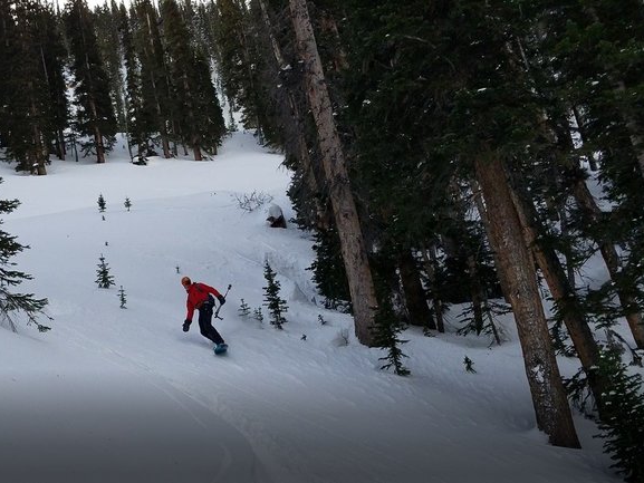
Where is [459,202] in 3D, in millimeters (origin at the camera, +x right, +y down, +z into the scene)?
(2563, -731, 9212)

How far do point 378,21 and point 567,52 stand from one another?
3259 mm

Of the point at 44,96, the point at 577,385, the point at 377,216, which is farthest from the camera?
the point at 44,96

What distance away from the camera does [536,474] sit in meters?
6.11

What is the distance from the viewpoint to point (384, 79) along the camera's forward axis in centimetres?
844

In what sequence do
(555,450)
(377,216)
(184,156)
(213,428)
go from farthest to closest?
1. (184,156)
2. (377,216)
3. (555,450)
4. (213,428)

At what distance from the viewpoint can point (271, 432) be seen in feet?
19.5

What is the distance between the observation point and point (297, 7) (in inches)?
477

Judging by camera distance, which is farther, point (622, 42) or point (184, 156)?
point (184, 156)

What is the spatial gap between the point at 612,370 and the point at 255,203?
22.2 m

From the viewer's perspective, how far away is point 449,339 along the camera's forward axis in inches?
587

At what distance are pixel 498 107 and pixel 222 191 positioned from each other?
25.2 metres

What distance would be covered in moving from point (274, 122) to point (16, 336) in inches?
392

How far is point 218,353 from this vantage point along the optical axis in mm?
10138

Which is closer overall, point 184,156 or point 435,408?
point 435,408

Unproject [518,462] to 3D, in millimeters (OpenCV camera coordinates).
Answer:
(2574, 2894, 6474)

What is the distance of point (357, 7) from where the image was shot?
9.34 metres

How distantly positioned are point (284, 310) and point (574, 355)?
8.54 m

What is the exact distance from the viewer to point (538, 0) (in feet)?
26.5

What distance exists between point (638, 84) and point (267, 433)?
718 cm

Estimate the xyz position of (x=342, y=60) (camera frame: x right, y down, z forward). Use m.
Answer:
(0.60, -5.44, 14.80)

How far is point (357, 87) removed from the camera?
9689 mm

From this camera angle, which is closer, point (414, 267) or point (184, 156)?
point (414, 267)
